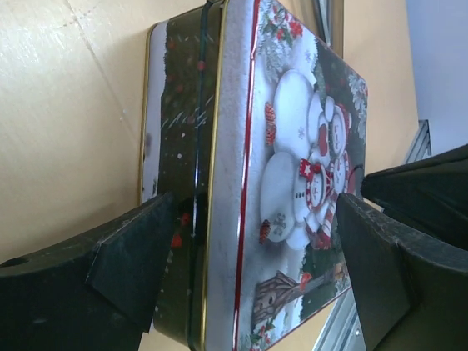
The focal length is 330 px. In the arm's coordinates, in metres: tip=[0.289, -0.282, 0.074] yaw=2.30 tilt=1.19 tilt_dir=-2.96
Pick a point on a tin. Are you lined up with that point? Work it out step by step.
Tin: at (254, 140)
Where the gripper would land if lowered straight down: (256, 199)
Offset right in the image: about -0.010 m
Offset up in the image: about 0.026 m
Image right, in the arm's axes = (cos(yaw), sin(yaw)) = (cos(2.30), sin(2.30)) = (-0.666, 0.746)
Image up, in the arm's axes = (-sin(yaw), cos(yaw)) = (-0.746, -0.666)
Move = offset right * image right + offset up * image up = -0.010 * (-0.666, 0.746) + 0.026 * (-0.746, -0.666) = (-0.013, -0.025) m
New position = tip + move = (0.289, -0.282) + (-0.013, -0.025) = (0.276, -0.307) m
Length of the move = sqrt((-0.013)^2 + (-0.025)^2) = 0.028 m
Lined up (within 0.02 m)? 0.028 >= 0.02, so no
